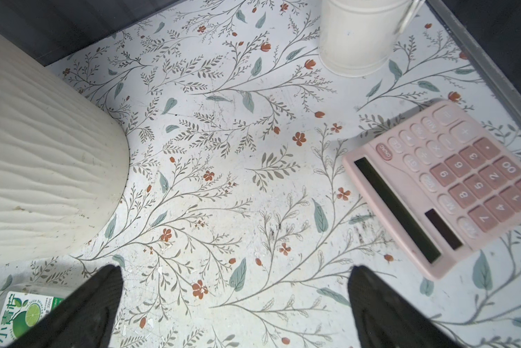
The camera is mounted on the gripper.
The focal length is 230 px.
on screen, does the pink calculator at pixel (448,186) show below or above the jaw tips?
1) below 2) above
2)
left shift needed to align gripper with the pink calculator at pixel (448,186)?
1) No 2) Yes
1)
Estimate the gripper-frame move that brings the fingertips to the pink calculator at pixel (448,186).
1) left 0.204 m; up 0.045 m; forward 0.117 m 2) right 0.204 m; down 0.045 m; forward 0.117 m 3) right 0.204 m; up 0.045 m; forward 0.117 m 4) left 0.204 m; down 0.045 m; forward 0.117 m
2)
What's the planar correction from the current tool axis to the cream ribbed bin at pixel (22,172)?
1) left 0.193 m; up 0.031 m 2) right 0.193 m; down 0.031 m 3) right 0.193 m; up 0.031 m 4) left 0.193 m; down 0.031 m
4)
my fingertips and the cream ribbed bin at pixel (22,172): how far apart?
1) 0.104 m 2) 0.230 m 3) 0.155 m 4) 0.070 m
2)
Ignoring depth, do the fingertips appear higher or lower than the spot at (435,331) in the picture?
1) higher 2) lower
1)
